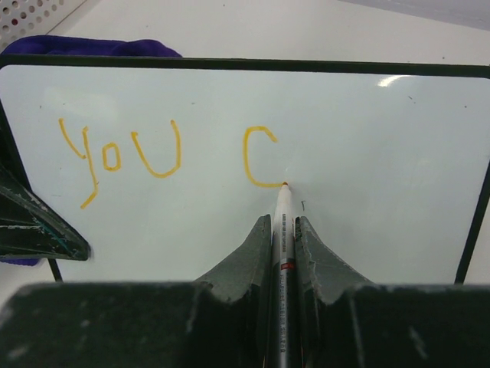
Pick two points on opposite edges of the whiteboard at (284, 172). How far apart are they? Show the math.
Real span: about 28.5 cm
Endpoints: (23, 168), (485, 176)
Span in pixels = sqrt((485 - 23)^2 + (176 - 168)^2) = 462 px
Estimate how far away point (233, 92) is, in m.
0.181
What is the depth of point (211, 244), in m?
0.218
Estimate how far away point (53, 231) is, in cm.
22.4
